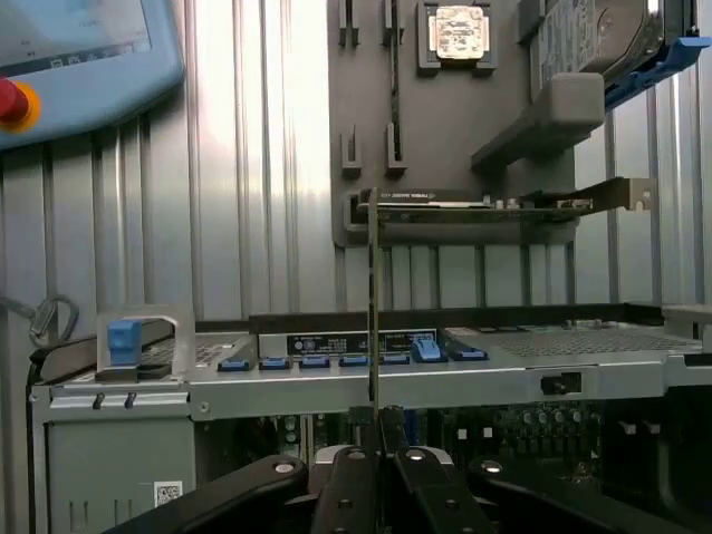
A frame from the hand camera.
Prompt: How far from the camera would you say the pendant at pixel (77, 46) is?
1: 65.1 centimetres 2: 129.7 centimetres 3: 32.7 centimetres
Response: 3

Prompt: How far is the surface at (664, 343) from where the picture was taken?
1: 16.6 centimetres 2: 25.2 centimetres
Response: 2

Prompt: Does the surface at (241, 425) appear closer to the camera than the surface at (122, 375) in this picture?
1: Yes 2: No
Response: 2

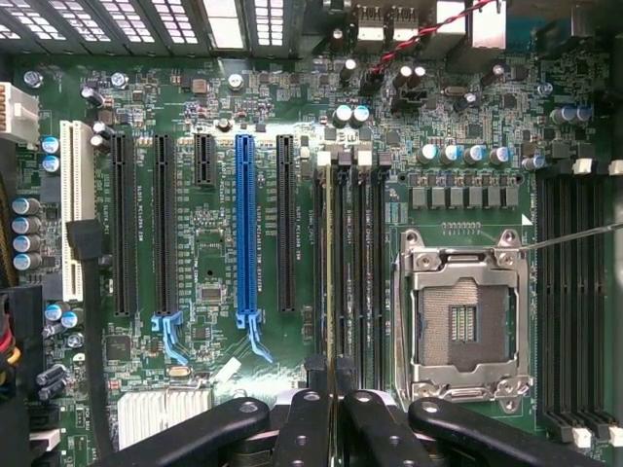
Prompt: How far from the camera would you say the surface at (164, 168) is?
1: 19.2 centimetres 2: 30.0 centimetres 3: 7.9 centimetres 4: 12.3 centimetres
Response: 1

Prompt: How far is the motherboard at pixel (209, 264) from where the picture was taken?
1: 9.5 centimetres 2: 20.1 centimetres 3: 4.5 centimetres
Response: 2

